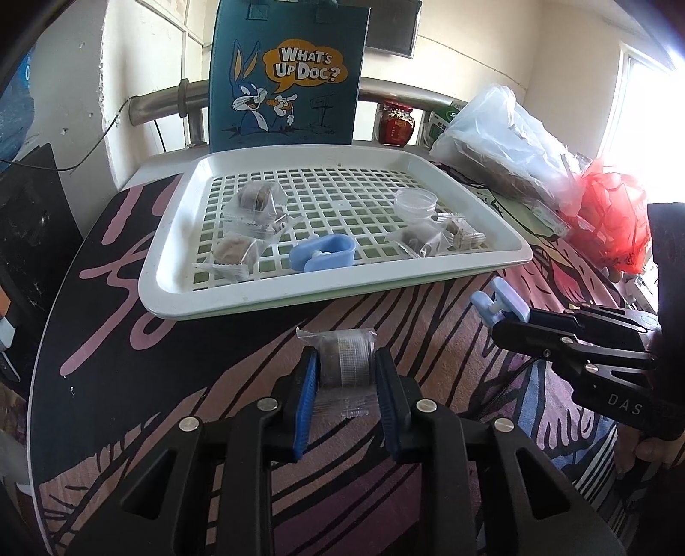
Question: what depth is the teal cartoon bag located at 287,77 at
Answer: ~325mm

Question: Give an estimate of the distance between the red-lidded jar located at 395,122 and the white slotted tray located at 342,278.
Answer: ~492mm

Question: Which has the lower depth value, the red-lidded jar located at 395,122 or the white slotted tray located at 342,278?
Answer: The white slotted tray

